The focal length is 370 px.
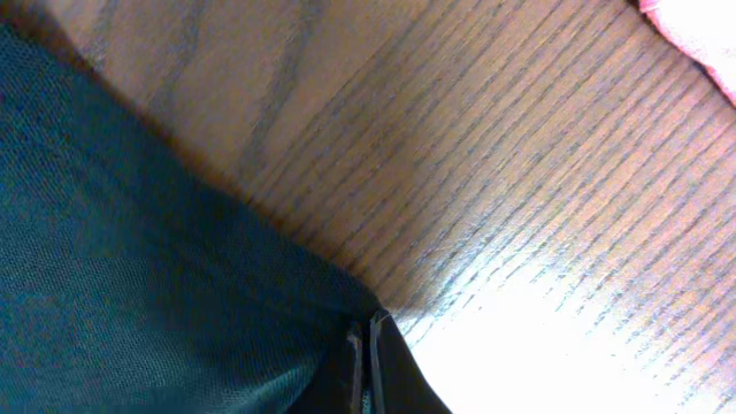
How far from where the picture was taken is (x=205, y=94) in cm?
8.8

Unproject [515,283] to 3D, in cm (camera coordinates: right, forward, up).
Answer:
(3.9, 9.5, -2.0)

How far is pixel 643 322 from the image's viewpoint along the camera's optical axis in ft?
0.317

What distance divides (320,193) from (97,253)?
6.0 centimetres

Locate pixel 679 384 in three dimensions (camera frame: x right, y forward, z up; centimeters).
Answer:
(8.5, 10.0, -4.8)

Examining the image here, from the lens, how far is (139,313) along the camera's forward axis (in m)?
0.097

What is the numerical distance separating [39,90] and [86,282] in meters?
0.048

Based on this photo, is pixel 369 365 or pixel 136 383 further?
pixel 136 383

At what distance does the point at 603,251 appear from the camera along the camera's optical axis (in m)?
0.093

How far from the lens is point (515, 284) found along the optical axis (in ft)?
0.313

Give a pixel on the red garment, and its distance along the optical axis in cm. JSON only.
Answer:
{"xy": [703, 21], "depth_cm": 8.1}

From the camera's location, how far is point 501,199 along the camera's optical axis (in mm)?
92

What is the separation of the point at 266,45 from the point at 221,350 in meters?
0.078

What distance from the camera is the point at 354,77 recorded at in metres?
0.087

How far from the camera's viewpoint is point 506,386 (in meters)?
0.101

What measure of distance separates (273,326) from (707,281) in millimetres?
112
